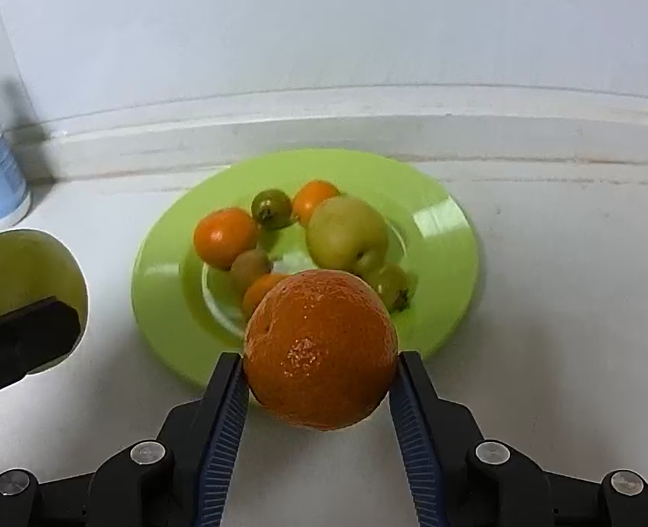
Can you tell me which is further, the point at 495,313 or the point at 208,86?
the point at 208,86

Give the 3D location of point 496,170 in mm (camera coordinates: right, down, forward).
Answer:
(146, -77, 370)

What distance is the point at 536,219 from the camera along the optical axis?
1.065 ft

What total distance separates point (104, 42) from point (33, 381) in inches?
11.02

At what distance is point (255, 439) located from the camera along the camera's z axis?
0.751ft

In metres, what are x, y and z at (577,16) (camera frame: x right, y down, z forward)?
(0.202, -0.192, 0.293)

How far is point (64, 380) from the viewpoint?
0.854 ft

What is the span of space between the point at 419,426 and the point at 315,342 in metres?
0.030

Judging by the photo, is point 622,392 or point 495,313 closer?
point 622,392

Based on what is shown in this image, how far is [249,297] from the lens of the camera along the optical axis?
0.256m

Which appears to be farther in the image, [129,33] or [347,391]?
[129,33]

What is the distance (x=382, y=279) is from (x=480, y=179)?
16.3cm

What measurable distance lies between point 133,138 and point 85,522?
38.8 cm

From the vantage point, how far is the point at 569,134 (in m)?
0.354

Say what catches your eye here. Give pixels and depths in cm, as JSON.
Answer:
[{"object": "green plate", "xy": [434, 203], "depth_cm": 31.7}]

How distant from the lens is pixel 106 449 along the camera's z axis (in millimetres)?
226

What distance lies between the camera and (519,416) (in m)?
0.222

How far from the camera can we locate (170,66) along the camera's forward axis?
13.99 inches
